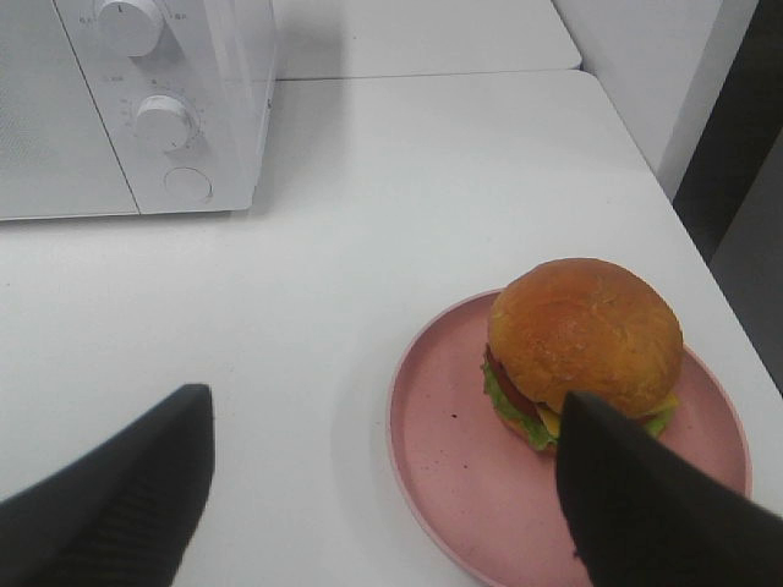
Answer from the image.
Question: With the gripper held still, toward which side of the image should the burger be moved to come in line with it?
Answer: left

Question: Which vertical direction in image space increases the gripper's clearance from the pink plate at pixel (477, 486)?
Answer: up

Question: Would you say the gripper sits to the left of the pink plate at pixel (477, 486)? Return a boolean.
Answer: True

